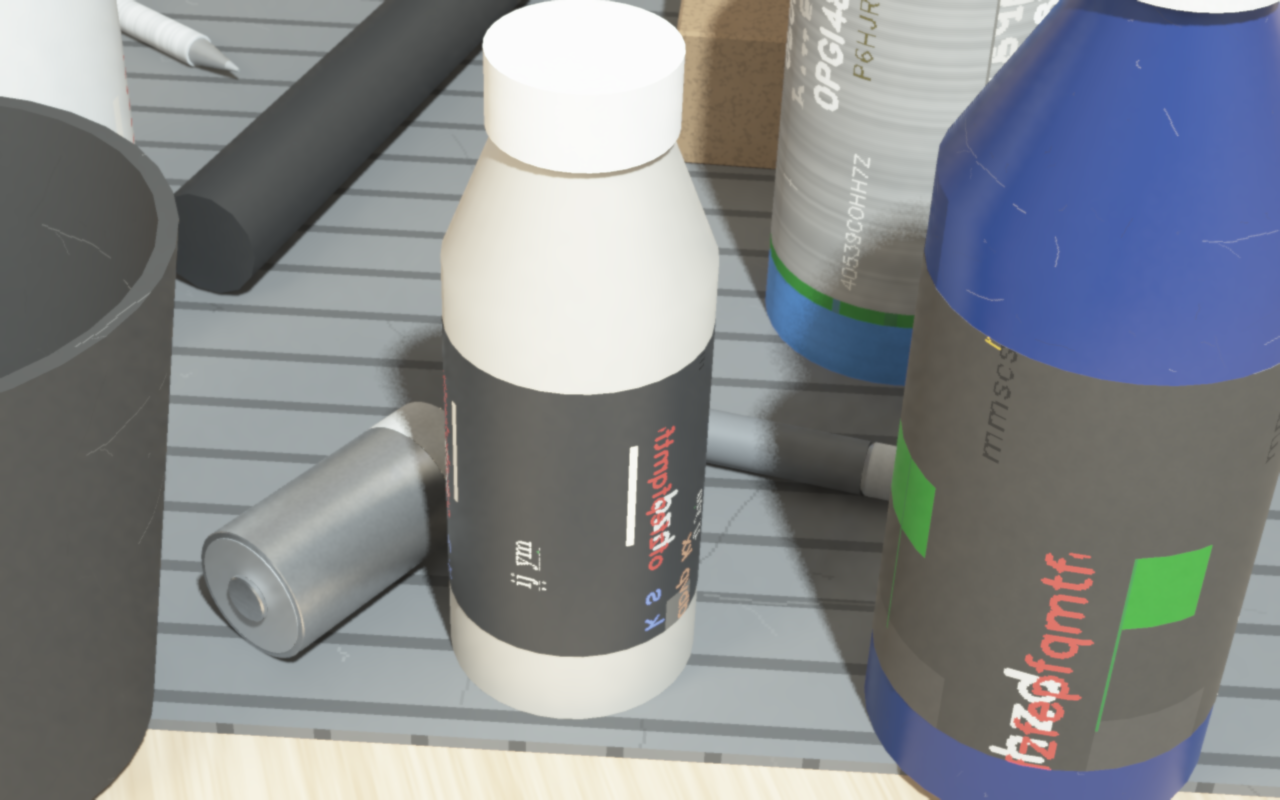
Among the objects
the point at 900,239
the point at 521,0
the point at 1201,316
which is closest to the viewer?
the point at 1201,316

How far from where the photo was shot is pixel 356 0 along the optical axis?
0.584 m

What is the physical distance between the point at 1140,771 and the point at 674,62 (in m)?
0.139

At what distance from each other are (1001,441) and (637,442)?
2.31 inches

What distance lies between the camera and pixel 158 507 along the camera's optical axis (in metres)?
0.334

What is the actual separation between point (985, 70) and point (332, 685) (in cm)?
16.9

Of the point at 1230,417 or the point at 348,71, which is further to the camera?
the point at 348,71

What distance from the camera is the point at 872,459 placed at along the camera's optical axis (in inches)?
16.25

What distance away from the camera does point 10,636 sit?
31.0cm

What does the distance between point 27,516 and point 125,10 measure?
0.292 m

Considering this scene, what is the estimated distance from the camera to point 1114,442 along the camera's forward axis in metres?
0.301

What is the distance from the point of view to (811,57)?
41.9 centimetres

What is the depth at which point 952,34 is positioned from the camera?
0.399 meters

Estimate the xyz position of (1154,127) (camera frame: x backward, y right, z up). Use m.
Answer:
(-0.283, 0.069, 0.037)

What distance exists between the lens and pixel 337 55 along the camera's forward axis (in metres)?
0.505

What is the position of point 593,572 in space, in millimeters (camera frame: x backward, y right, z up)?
(-348, -8, -28)

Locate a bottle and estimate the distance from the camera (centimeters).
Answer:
[577, 367], 32.2 centimeters

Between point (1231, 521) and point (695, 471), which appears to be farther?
point (695, 471)
